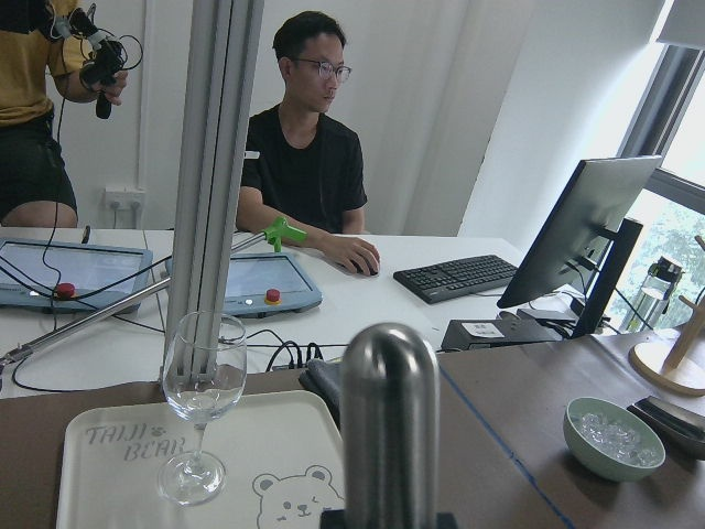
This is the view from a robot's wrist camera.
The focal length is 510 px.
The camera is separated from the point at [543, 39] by 7.1 feet.
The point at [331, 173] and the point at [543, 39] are 4.0 feet apart.
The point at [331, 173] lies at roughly 5.4 feet from the camera.
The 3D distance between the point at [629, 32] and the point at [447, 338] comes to 6.8 feet.
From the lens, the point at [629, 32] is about 7.7 feet away.
